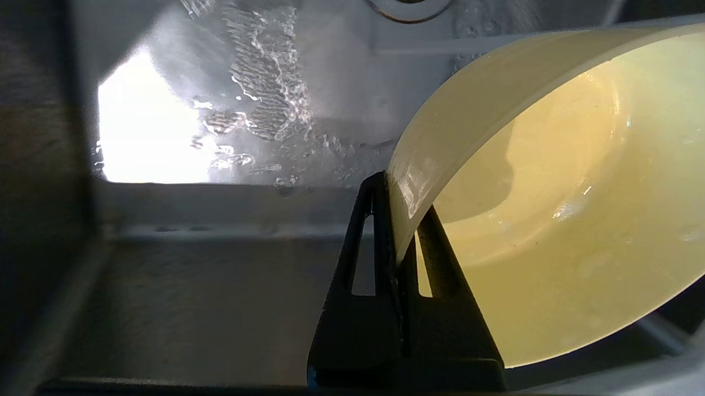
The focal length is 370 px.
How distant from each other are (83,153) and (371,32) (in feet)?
0.75

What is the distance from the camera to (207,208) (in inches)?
12.10

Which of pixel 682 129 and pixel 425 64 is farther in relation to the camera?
pixel 425 64

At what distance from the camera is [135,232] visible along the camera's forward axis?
29.3 centimetres

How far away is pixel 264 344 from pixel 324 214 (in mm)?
142

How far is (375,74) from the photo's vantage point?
314mm

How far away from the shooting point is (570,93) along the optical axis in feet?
0.44

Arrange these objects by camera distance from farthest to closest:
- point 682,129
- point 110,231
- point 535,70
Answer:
point 110,231
point 682,129
point 535,70

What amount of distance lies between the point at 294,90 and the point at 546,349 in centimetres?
24.4

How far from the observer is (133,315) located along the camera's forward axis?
241mm

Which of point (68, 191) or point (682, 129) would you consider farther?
point (68, 191)

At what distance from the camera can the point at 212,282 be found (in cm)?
28.3

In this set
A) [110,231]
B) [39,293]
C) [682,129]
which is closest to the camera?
[682,129]

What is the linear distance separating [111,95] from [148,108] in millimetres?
23

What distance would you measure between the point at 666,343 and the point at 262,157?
39.1 cm

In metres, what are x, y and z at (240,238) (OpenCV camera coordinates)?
(-0.100, 0.037, 0.328)

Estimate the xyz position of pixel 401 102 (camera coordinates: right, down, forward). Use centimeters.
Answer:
(4.6, -8.8, 33.5)

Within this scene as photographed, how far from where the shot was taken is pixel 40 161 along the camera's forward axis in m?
0.20

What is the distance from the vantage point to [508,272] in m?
0.16

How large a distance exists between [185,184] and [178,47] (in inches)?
4.04

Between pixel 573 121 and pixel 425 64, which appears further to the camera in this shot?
pixel 425 64

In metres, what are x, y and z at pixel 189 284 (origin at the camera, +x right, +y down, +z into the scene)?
(-0.123, 0.066, 0.276)

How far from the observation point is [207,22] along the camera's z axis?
9.75 inches
